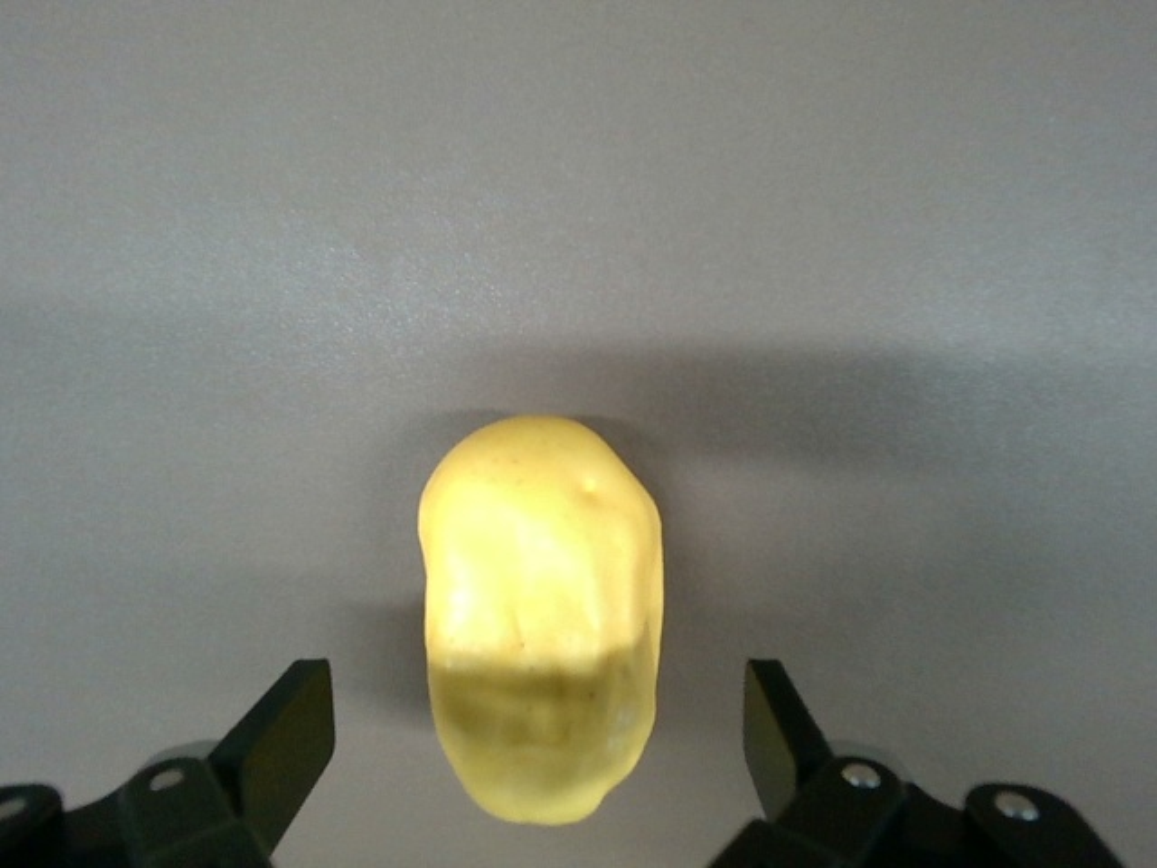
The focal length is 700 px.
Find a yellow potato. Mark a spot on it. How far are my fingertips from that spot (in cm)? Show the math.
Where the fingertips would meet: pixel (540, 706), depth ≈ 16.4 cm
Yellow potato: pixel (539, 534), depth ≈ 14.1 cm
Ahead = object depth - fingertip depth = 14.1 - 16.4 = -2.3 cm
Right of the fingertips ≈ 0.1 cm
Down from the fingertips ≈ -4.4 cm
Straight-line distance = √(ahead² + right² + down²) = √((-2.3)² + 0.1² + (-4.4)²) = 5.0 cm
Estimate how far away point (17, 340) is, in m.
0.187
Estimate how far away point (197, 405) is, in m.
0.188
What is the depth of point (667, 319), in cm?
18.0
